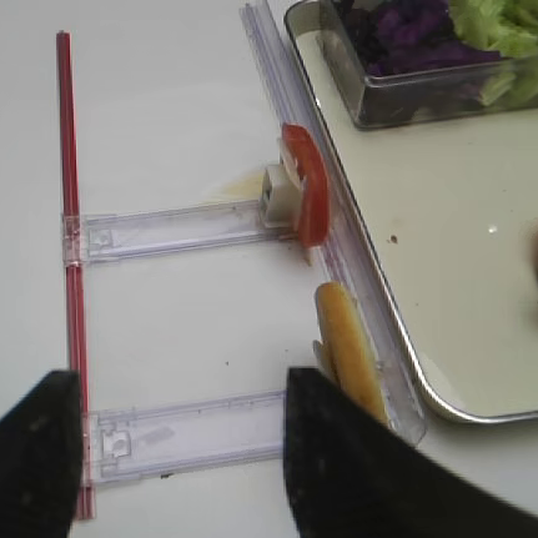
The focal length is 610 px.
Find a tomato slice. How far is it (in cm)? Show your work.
Pixel: (312, 224)
Edges: (300, 126), (318, 245)
Size in pixels = √((318 - 300)² + (245 - 126)²) = 120 px
Physical size ≈ 7.7 cm
Distance from the camera = focal length · physical size / size in pixels = 610 · 7.7 / 120 = 39.1 cm
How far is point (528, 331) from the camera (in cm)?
36.2
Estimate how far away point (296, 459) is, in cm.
11.0
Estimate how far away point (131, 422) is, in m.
0.340
